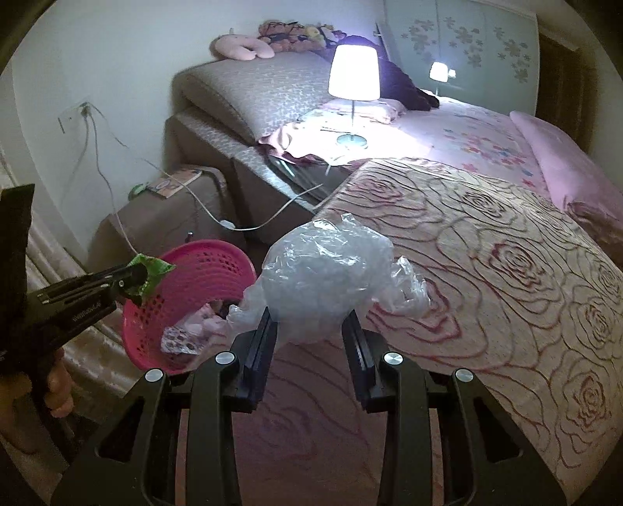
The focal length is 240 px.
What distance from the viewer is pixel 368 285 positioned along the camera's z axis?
116 mm

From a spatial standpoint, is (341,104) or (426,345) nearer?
(426,345)

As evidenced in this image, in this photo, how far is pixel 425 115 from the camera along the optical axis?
1.032m

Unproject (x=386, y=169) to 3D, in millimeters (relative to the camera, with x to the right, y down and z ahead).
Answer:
(104, -118, 298)

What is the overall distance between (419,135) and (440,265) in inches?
33.37

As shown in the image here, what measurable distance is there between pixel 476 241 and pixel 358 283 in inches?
6.69

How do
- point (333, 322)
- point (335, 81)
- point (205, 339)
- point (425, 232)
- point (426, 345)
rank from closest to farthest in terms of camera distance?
point (333, 322) → point (426, 345) → point (425, 232) → point (205, 339) → point (335, 81)

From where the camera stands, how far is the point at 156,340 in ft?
0.977

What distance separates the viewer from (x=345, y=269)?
0.111 metres

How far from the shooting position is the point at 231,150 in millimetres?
822

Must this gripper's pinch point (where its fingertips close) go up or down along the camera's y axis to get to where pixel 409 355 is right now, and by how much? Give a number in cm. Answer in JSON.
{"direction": "down", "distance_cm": 2.9}

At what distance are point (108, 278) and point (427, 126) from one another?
3.922ft

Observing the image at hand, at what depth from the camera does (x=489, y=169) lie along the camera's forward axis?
59.0 centimetres

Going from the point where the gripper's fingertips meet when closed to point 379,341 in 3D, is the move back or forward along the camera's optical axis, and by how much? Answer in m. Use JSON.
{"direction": "back", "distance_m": 0.041}

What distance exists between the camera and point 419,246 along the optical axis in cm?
20.3

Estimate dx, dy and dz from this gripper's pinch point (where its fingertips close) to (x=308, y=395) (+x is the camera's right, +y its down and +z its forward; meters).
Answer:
(-0.002, 0.049, 0.001)

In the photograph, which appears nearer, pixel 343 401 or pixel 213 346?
pixel 343 401

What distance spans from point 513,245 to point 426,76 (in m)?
3.432

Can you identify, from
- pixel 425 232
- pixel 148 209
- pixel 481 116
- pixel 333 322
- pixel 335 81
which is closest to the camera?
pixel 333 322

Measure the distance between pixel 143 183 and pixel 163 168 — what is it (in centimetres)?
12.3

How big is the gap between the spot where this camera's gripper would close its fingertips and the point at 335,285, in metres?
0.031

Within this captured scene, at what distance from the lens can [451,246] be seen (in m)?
0.198

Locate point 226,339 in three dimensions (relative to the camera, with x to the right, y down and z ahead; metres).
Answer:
(-0.058, 0.058, 0.154)

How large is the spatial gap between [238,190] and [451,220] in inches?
33.22

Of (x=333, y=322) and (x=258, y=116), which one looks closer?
(x=333, y=322)

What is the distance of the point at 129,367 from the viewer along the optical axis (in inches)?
23.08

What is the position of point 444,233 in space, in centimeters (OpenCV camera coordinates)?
(13.2, -2.3, 21.0)
